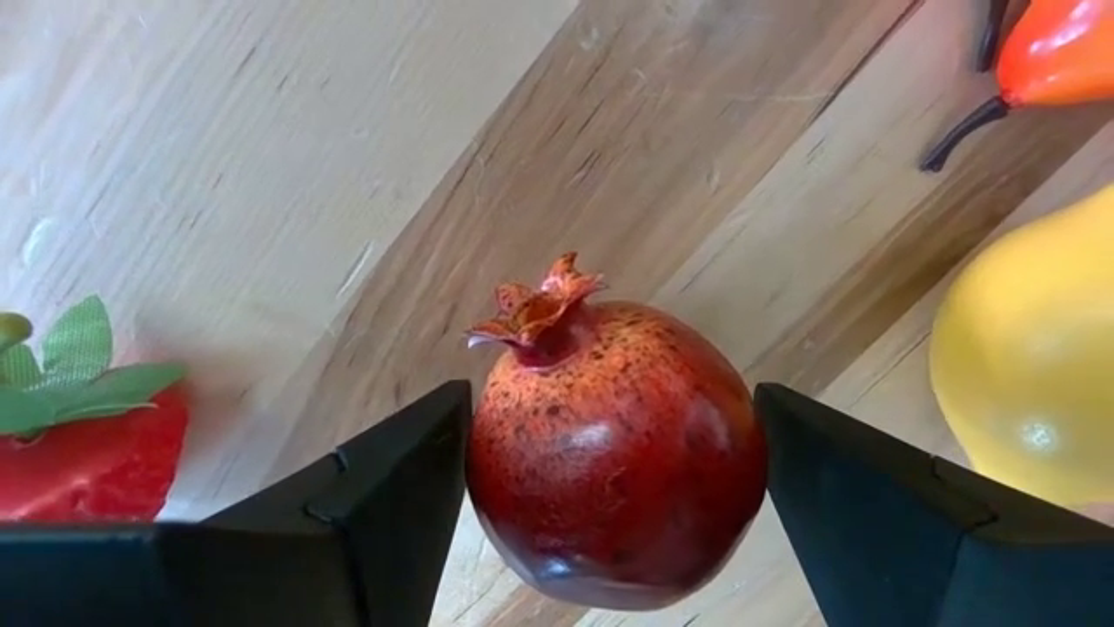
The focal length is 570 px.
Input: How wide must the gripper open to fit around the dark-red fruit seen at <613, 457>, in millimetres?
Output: roughly 44 millimetres
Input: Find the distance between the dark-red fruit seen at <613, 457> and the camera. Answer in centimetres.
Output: Roughly 7.4 centimetres from the viewpoint.
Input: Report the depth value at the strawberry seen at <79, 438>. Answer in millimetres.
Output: The depth is 88 millimetres.
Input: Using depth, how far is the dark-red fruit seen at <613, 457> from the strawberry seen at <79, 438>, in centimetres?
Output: It's about 8.4 centimetres.
